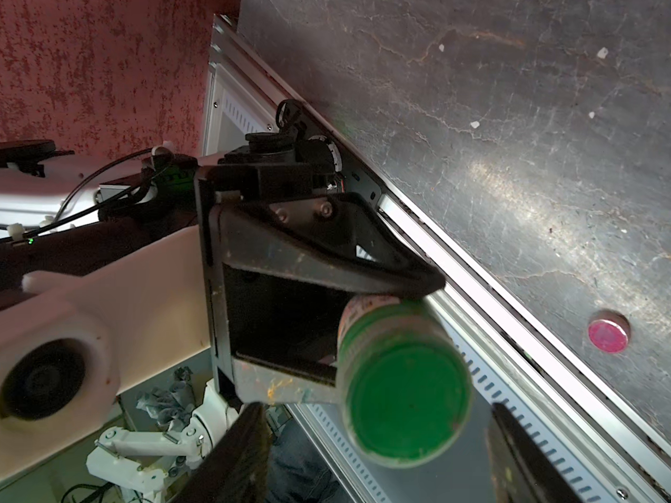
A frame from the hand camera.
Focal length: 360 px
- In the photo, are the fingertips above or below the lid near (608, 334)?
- below
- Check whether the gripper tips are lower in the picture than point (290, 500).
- no
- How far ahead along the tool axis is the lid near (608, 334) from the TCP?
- approximately 18 cm
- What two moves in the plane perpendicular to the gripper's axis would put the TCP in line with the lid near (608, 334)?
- right: 21 cm / down: 14 cm
